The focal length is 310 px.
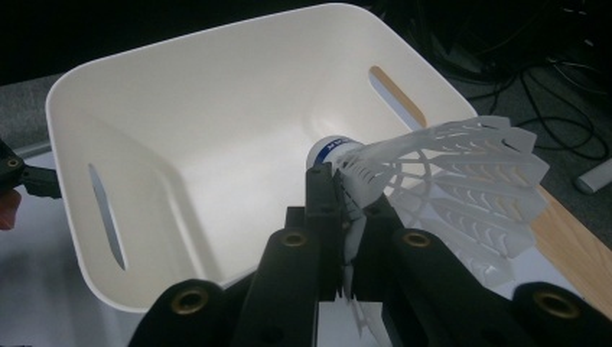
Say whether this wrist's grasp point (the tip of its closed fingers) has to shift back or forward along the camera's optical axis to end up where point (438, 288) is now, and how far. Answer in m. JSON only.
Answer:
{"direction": "back", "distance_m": 0.055}

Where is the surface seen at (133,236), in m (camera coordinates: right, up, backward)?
(-0.128, -0.047, -0.233)

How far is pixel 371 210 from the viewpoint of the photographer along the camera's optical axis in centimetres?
8.3

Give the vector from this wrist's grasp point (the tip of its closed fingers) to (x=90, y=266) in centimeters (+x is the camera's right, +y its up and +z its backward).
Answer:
(-11.1, -3.8, -3.6)

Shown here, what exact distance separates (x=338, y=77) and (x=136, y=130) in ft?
0.677

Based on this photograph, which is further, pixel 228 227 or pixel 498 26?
pixel 498 26

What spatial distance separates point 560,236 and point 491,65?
1348 millimetres

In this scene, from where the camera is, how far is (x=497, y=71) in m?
1.461

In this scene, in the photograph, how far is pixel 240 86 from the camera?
0.992 ft

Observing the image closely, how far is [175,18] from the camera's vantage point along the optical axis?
1136mm

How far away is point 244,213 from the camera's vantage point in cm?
32.3

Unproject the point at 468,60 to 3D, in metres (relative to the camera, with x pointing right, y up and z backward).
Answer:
(0.773, 0.536, -1.482)

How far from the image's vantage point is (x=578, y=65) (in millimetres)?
1545

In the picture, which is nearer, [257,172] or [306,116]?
[257,172]

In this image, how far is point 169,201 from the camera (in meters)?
0.319

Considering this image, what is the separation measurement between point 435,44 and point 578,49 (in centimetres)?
88.2

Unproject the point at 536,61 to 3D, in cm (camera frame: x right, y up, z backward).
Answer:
(113.0, 54.6, -152.5)

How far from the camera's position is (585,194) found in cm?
115.6

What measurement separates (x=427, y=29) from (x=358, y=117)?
1220 mm

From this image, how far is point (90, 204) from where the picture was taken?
18.5 cm

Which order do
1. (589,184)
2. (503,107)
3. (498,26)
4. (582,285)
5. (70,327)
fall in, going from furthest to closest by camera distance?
1. (503,107)
2. (498,26)
3. (589,184)
4. (582,285)
5. (70,327)

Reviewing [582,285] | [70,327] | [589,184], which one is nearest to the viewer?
[70,327]

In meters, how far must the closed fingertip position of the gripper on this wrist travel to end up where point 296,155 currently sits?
0.256

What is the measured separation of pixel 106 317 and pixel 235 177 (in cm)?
17.1

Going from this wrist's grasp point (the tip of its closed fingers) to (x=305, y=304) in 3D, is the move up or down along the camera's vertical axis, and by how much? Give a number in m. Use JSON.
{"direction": "down", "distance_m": 0.016}

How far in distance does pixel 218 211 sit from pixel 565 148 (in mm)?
1494

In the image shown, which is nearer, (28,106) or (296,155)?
(296,155)
